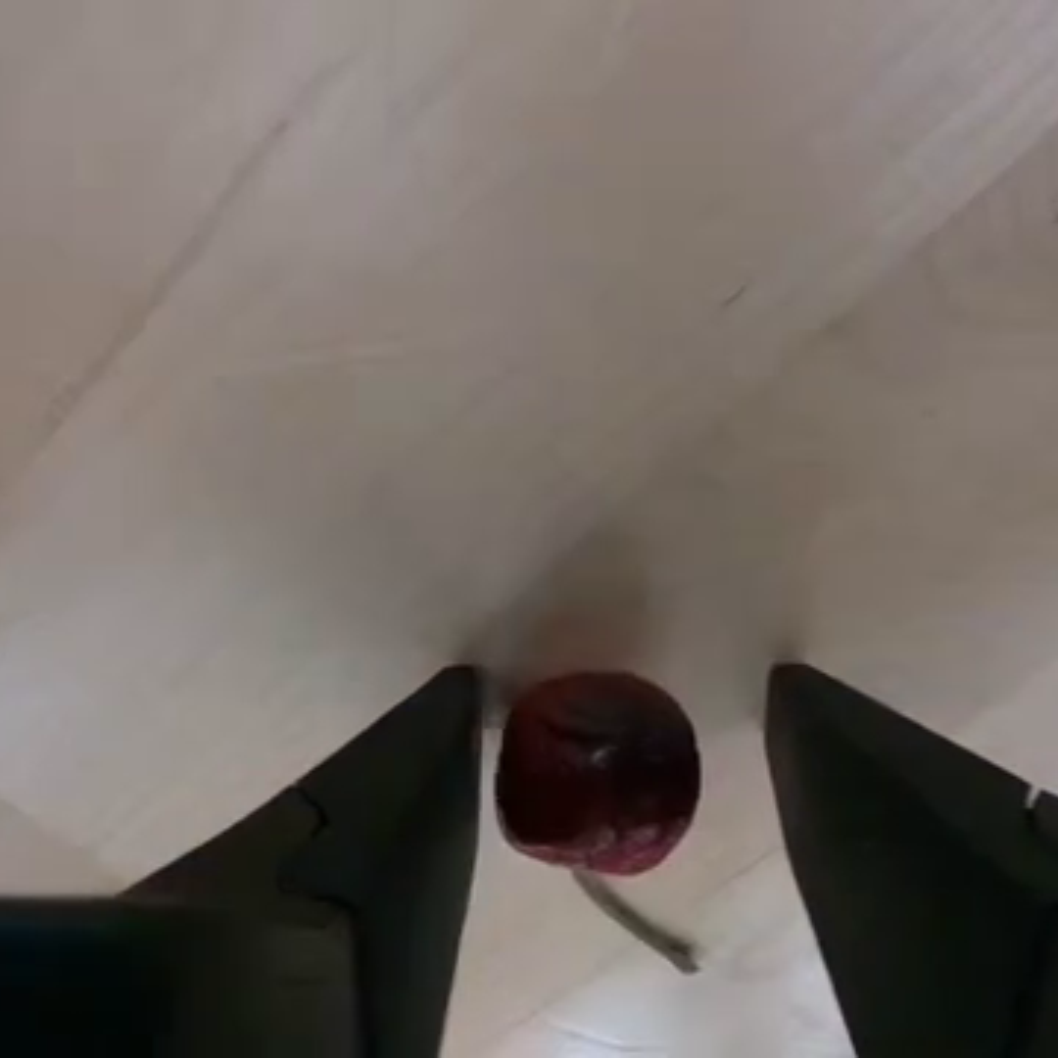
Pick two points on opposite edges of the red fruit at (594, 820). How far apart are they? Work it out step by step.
Physical size ≈ 2.0 cm
Edges: (497, 818), (691, 822)
Size in pixels = √((691 - 497)² + (822 - 818)²) = 194 px
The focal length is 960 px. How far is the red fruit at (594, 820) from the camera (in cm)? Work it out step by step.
Depth = focal length · physical size / size in pixels = 960 · 2.0 / 194 = 9.9 cm
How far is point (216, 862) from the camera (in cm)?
6.2
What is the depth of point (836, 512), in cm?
10.0
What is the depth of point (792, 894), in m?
0.122
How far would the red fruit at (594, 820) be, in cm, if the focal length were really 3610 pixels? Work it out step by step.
Depth = focal length · physical size / size in pixels = 3610 · 2.0 / 194 = 37.2 cm
